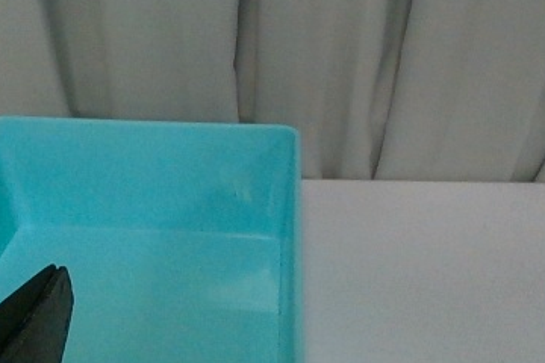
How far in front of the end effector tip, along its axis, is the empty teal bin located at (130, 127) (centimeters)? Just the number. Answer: 32
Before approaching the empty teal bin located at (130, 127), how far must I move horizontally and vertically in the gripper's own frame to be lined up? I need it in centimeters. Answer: 10 to the left and 15 down
